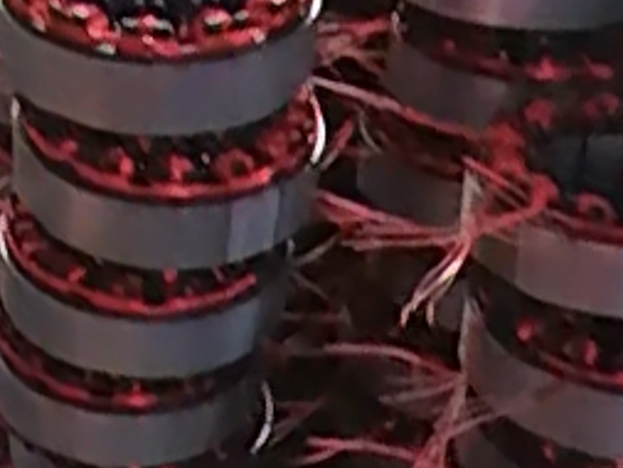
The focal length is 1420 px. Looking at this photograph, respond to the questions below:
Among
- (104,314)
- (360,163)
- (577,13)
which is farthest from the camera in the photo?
(360,163)

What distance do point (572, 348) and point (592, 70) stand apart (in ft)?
0.324

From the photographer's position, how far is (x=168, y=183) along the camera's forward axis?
1.244 feet

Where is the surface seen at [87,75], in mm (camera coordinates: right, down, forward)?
(-58, -41, 364)

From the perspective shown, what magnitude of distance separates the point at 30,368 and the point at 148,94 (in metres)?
0.097

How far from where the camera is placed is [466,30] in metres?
0.459

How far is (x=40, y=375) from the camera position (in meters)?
0.413

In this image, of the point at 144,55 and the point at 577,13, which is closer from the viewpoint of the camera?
the point at 144,55

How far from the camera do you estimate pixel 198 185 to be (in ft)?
1.246

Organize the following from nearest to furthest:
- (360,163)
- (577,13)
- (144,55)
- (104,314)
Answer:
(144,55)
(104,314)
(577,13)
(360,163)

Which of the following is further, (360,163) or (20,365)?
(360,163)

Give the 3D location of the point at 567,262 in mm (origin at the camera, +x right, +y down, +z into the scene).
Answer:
(67, 7, 378)

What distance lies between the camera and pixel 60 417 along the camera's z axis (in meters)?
0.425

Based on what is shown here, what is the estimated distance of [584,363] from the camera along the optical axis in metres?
0.387

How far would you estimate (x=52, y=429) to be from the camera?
42.8 centimetres

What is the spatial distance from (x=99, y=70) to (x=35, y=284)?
0.072 metres

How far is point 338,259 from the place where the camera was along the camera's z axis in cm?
52.8

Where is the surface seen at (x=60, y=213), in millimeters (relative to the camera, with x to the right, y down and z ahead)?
(-72, -6, 403)

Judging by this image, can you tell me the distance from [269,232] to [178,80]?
5.5 cm

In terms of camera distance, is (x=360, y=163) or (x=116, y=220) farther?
(x=360, y=163)

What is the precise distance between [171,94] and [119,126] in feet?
0.060

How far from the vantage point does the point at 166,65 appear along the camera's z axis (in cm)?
35.9

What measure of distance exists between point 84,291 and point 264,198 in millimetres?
58
